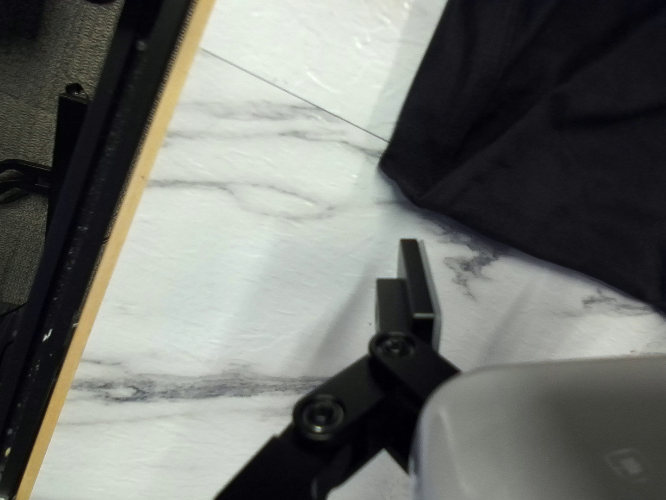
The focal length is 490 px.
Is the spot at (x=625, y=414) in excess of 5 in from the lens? No.
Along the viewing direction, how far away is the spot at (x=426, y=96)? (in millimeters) 187 mm.
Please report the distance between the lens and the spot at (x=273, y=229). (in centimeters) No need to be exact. 22 cm.
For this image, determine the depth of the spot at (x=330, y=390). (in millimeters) 101 mm.
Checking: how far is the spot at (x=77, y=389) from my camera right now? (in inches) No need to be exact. 9 in.
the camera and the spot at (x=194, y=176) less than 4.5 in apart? No.
